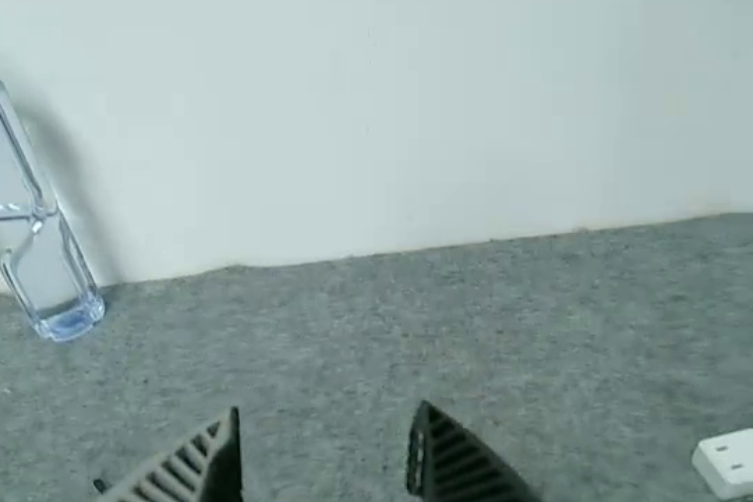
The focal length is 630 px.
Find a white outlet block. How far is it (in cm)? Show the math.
Pixel: (723, 456)
Endpoints: (722, 435), (722, 498)
Size in the image = 498 - 435 = 63 px
True size ~ 3.5 cm
Distance from the camera = focal length * true size / size in the image = 630 * 3.5 / 63 = 35.0 cm
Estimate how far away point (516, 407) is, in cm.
41.9
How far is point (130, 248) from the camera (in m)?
0.56
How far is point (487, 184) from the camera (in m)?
0.52
